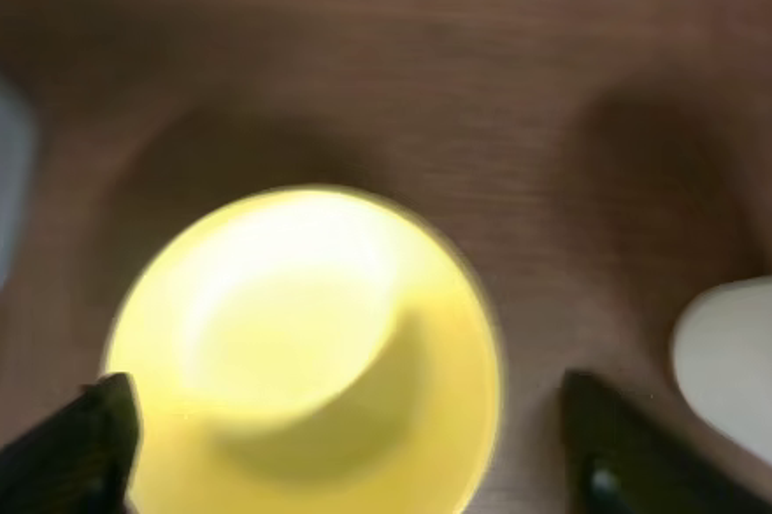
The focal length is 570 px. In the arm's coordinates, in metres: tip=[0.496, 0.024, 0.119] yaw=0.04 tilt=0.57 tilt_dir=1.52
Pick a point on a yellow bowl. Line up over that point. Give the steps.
Yellow bowl: at (318, 390)
Where the gripper would land: (317, 333)
Gap right in the picture ≈ 0.000 m
Gap up in the picture ≈ -0.020 m
Picture right, in the arm's axes = (cos(yaw), sin(yaw)) = (cos(0.04), sin(0.04)) = (0.999, 0.040)
Picture up, in the arm's axes = (-sin(yaw), cos(yaw)) = (-0.040, 0.999)
Move = gap right × picture right + gap up × picture up = 0.000 × (0.999, 0.040) + (-0.020) × (-0.040, 0.999) = (0.001, -0.020) m
Target = tip + move = (0.496, 0.024) + (0.001, -0.020) = (0.497, 0.004) m
Length of the move = √(0.001² + (-0.020)²) = 0.02002 m
Lined up to begin with (within 0.02 m)? 0.02002 ≥ 0.02, so no
